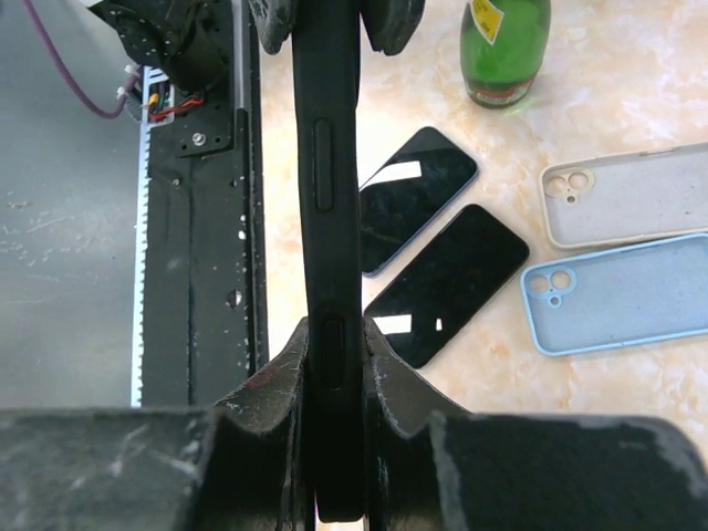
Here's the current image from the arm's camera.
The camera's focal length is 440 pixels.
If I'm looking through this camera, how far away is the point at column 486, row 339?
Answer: 366 millimetres.
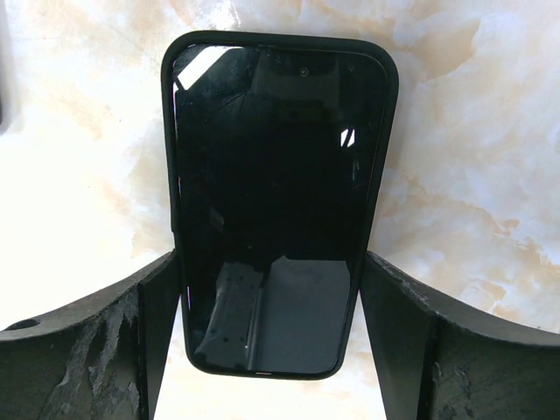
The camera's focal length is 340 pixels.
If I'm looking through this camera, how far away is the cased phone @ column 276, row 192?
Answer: 129 millimetres.
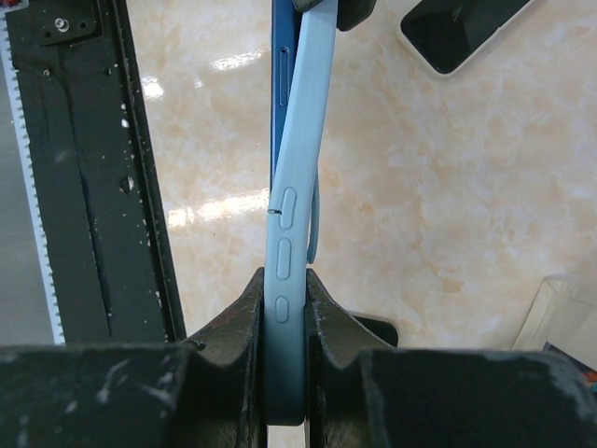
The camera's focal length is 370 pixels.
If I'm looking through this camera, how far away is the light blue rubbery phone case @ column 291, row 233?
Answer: 104 millimetres.
